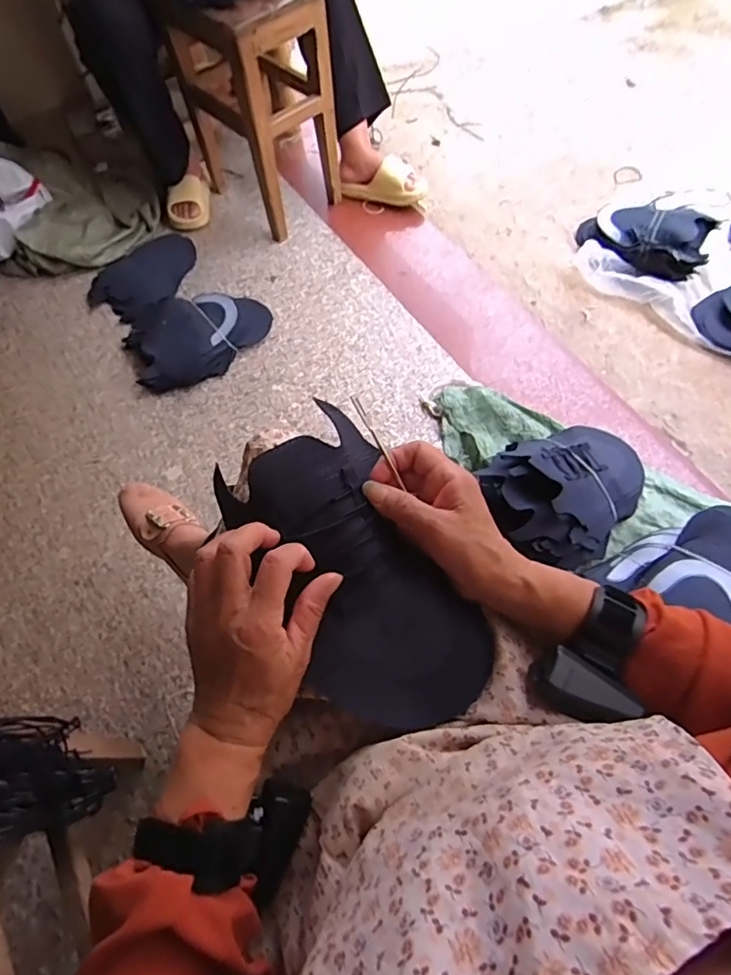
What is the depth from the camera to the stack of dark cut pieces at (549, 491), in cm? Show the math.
Opposite edges: (475, 476), (644, 476)
Real size parallel to the image plane ≈ 29.1 cm
Size in the image = 644 - 475 = 169 px
Focal length ≈ 520 px
Depth = focal length × real size / size in the image = 520 × 29.1 / 169 = 89.5 cm
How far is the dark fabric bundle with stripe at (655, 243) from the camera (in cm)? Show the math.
Opposite edges: (581, 223), (705, 263)
Real size parallel to the image plane ≈ 31.9 cm
Size in the image = √((705 - 581)² + (263 - 223)²) = 130 px
Depth = focal length × real size / size in the image = 520 × 31.9 / 130 = 127.6 cm
